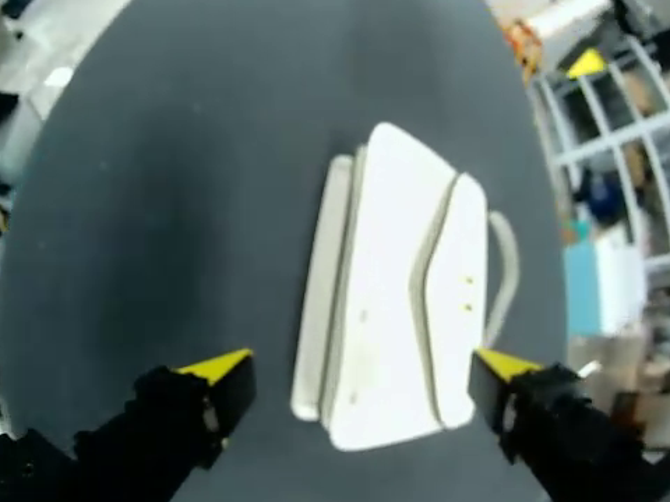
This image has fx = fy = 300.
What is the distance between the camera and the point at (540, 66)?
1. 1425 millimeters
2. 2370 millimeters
2. 2370 millimeters
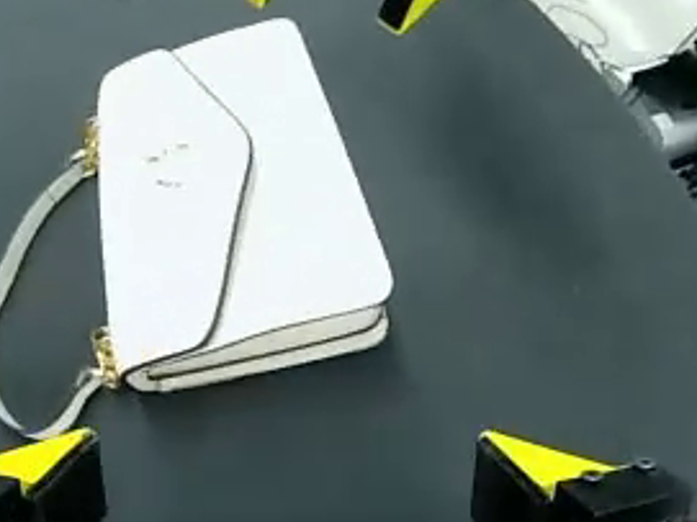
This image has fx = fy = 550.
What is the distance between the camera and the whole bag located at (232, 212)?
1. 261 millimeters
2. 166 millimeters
1. 261 millimeters
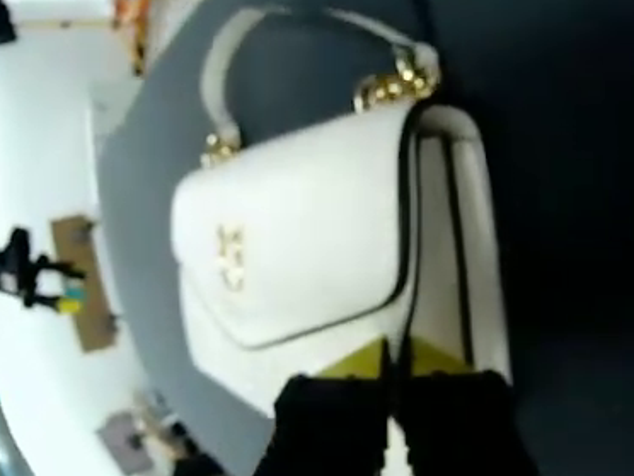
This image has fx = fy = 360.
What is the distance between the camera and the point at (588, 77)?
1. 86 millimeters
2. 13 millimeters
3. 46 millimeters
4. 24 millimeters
1. 86 millimeters
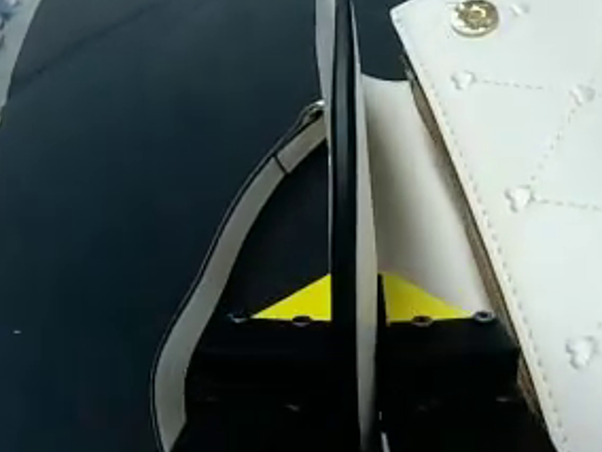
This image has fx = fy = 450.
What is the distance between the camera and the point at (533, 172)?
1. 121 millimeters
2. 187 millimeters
1. 121 millimeters
